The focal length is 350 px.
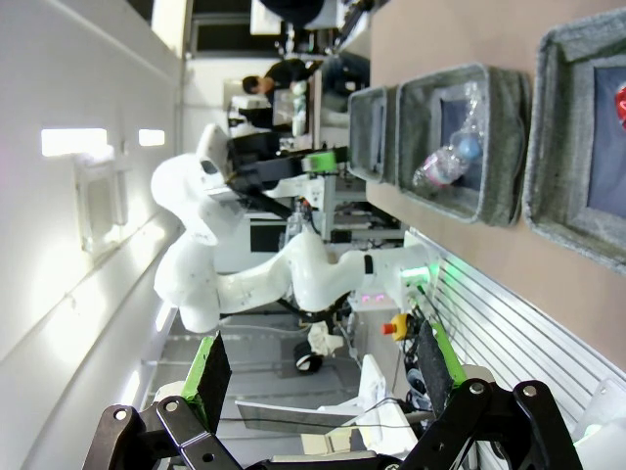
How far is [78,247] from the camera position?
7.643ft

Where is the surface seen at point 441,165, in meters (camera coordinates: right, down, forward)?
(0.220, -0.131, 0.571)

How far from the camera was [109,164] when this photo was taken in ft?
9.732

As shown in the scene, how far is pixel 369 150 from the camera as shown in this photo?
101.5cm

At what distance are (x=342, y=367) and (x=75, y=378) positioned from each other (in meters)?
2.950

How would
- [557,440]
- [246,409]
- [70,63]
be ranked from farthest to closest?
[70,63]
[246,409]
[557,440]

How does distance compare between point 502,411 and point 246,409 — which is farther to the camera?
point 246,409

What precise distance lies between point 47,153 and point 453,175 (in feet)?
8.197

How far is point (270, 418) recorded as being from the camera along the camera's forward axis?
939 mm

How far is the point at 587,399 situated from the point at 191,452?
1.958 ft

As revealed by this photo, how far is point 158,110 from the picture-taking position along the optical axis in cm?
452.8

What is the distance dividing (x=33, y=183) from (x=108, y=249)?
1.195 meters

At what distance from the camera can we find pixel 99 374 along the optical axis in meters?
2.366

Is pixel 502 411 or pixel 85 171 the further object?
pixel 85 171

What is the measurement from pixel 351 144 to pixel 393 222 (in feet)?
6.120

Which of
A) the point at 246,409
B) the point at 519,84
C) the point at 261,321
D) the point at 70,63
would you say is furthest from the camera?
the point at 261,321

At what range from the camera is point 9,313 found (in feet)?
4.607

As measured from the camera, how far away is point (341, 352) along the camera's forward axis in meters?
4.252

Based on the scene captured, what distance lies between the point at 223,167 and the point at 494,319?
2.036 feet

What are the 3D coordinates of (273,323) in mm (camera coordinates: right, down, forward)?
(-495, 1030, 4519)

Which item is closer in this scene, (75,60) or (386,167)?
(386,167)

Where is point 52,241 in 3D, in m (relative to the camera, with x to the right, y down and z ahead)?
(-1.739, -0.015, 1.955)

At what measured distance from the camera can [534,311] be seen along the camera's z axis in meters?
0.560
